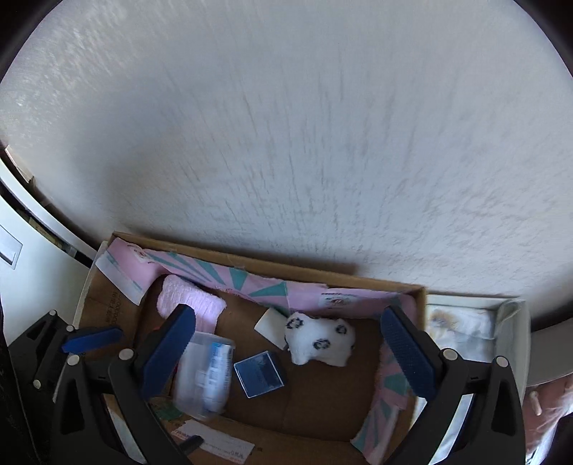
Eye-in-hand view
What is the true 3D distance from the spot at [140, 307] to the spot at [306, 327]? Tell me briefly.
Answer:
Roughly 211 mm in a straight line.
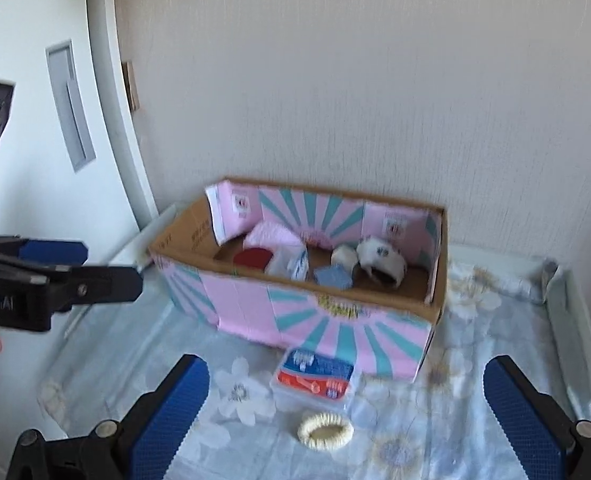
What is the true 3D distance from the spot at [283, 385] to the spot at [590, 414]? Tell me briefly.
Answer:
Roughly 304 mm in a straight line.
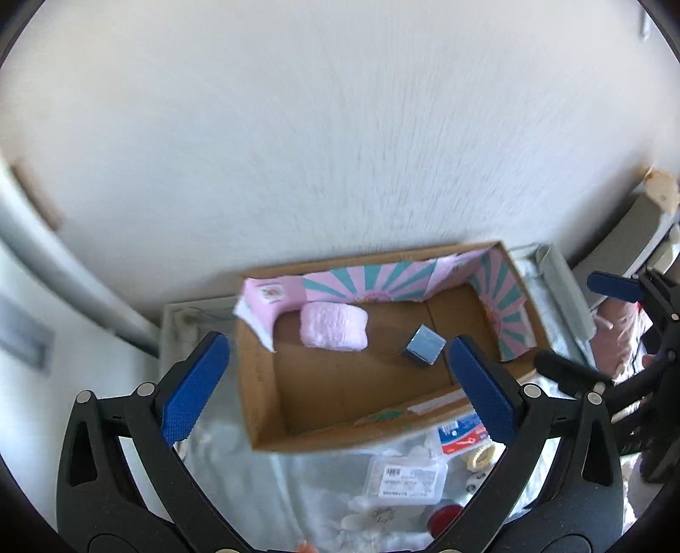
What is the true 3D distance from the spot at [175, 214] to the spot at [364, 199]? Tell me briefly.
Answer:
Roughly 135 mm in a straight line.
